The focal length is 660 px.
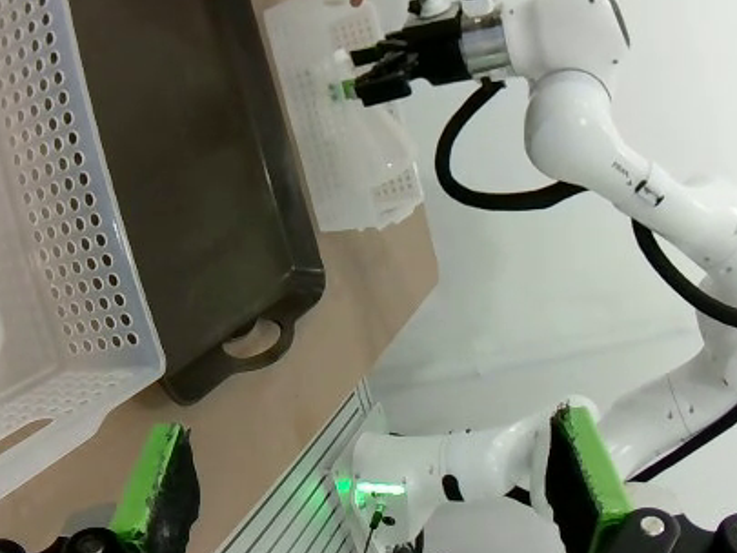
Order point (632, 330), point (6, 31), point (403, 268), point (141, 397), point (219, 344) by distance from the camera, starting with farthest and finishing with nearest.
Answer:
point (632, 330)
point (403, 268)
point (219, 344)
point (141, 397)
point (6, 31)

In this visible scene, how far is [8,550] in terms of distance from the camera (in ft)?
0.291

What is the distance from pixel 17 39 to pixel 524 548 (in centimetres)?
205.9

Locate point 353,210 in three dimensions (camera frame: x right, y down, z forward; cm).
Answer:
(-1.6, -7.5, 74.2)

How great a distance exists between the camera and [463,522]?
203.5cm

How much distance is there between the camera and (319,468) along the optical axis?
992 millimetres

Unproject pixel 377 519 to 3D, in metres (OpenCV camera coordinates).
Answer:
(0.017, 0.414, 1.073)

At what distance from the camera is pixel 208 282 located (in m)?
0.532

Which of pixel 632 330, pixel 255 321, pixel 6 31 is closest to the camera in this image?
pixel 6 31

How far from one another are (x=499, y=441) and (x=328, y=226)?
0.512 meters

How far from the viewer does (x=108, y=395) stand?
32.7cm

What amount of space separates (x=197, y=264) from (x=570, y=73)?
16.58 inches

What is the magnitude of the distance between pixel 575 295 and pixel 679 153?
1.934 feet

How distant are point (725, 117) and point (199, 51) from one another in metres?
1.535

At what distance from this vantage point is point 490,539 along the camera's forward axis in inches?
79.10

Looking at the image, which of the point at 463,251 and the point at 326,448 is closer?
the point at 326,448

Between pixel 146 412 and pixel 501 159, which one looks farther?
pixel 501 159

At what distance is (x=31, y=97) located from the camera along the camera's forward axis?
336 millimetres

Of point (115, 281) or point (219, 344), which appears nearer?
point (115, 281)

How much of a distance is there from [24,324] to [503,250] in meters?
1.803

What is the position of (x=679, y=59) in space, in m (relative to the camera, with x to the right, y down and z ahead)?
(0.830, -0.563, 1.549)

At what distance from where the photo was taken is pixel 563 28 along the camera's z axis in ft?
2.082

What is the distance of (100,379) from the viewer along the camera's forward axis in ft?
1.154
